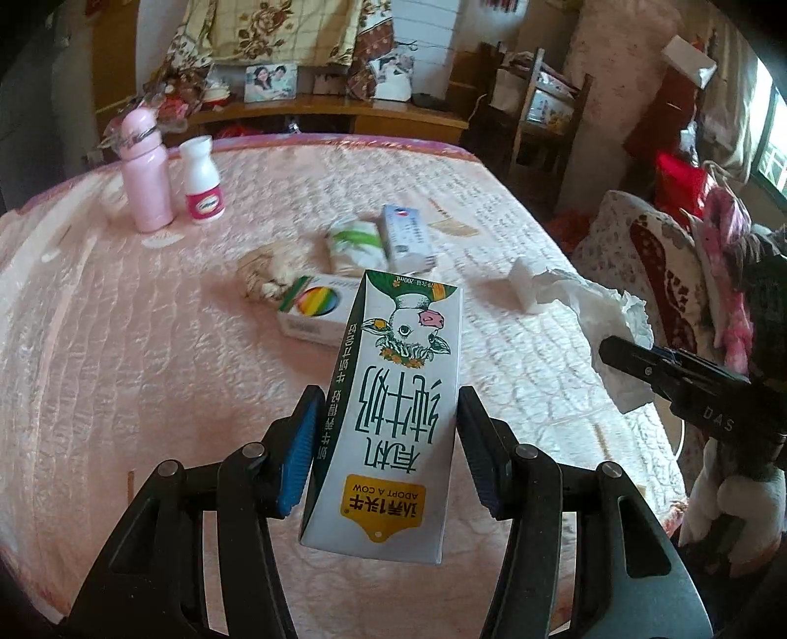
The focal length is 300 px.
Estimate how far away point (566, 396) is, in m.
0.237
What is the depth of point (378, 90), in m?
1.218
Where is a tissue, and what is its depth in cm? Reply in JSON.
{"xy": [605, 313], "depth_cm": 14.4}
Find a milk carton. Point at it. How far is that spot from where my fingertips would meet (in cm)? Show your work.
Where the fingertips would meet: pixel (388, 400), depth ≈ 13.1 cm
Milk carton: pixel (381, 469), depth ≈ 8.9 cm
Forward = object depth - fingertip depth = 8.9 - 13.1 = -4.2 cm
Right of the fingertips ≈ -0.2 cm
Down from the fingertips ≈ 1.3 cm
Distance = √(forward² + right² + down²) = √((-4.2)² + (-0.2)² + 1.3²) = 4.4 cm
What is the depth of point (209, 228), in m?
0.311
